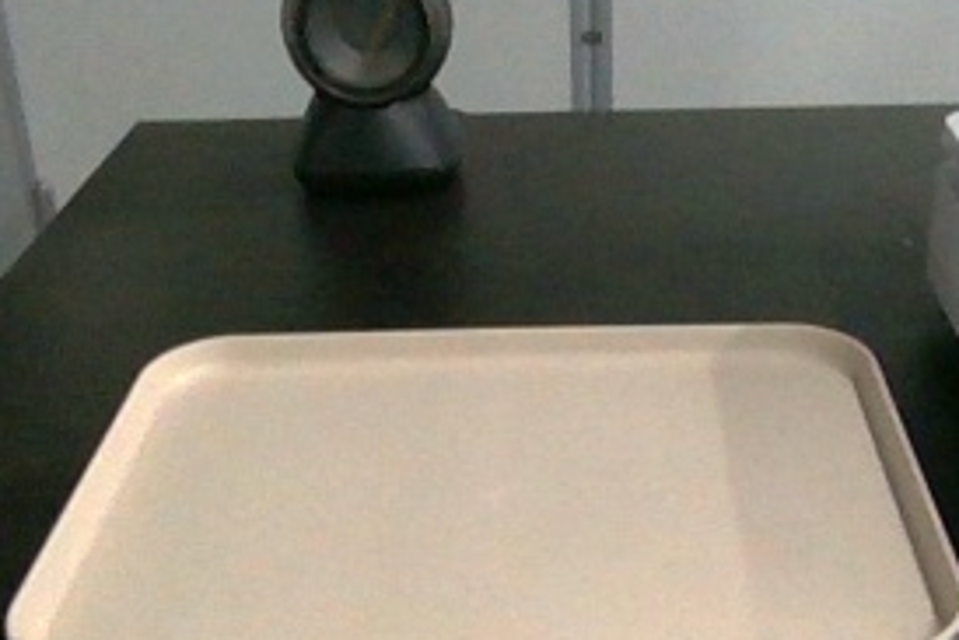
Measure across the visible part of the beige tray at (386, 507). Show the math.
True size ≈ 30.2 cm
Endpoints: (65, 513), (930, 497)
Apparent size = √((930 - 65)² + (513 - 497)²) = 865 px
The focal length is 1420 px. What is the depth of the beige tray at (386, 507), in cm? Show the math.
Distance = focal length · true size / apparent size = 1420 · 30.2 / 865 = 49.6 cm
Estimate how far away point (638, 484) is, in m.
0.519
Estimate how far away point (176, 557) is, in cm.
48.8
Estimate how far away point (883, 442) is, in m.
0.530
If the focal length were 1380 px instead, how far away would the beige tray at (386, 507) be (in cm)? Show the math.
Distance = focal length · true size / apparent size = 1380 · 30.2 / 865 = 48.2 cm
